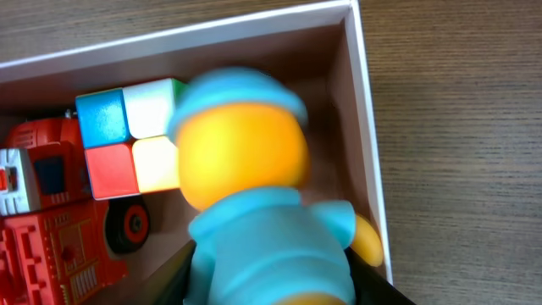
**Would sliding the coloured cube at [149, 97] rightward in the image start closing the horizontal gap to the plush toy at [269, 257]?**
yes

**If the plush toy at [269, 257] were mistakenly moved to exactly where the coloured cube at [149, 97] is, would it shift to the right or left?**
left

**Would an on-camera flash light the plush toy at [269, 257] less strongly than the coloured cube at [149, 97]?**
no

**If a depth image from this camera shows near things brighter, would the plush toy at [269, 257] appear darker than the coloured cube at [149, 97]?**
no

